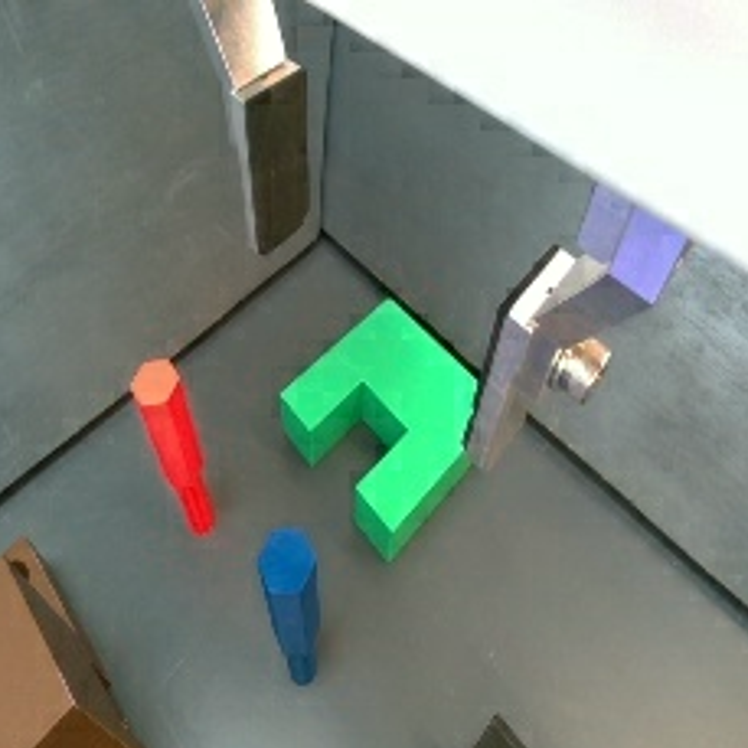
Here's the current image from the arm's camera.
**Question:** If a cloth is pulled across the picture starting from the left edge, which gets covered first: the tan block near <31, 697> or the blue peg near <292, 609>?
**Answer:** the tan block

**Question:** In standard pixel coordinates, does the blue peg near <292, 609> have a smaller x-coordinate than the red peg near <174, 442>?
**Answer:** no

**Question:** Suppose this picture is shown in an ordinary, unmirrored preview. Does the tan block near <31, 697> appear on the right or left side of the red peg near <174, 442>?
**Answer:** left

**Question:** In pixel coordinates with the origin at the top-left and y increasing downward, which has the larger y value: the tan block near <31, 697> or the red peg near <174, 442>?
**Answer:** the tan block

